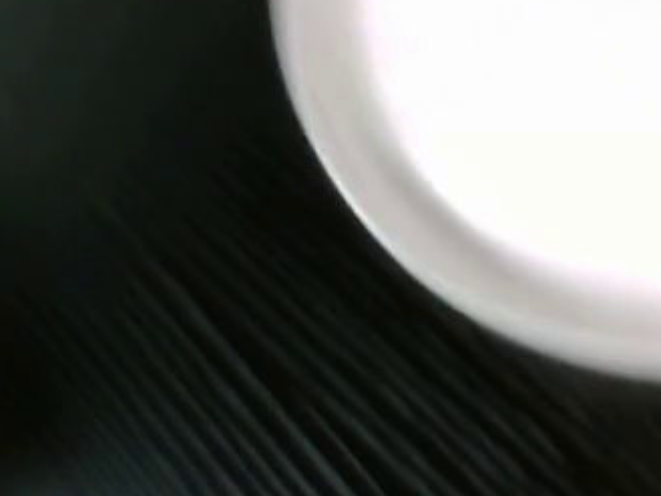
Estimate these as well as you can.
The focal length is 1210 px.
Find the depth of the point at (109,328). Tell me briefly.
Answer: The point at (109,328) sits 350 millimeters from the camera.
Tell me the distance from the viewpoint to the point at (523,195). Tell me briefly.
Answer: From where the picture was taken, the point at (523,195) is about 315 millimeters away.
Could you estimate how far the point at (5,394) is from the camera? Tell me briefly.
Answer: From where the picture was taken, the point at (5,394) is about 356 millimeters away.
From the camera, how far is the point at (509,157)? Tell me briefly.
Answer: Along the camera's viewing axis, the point at (509,157) is 320 millimeters out.
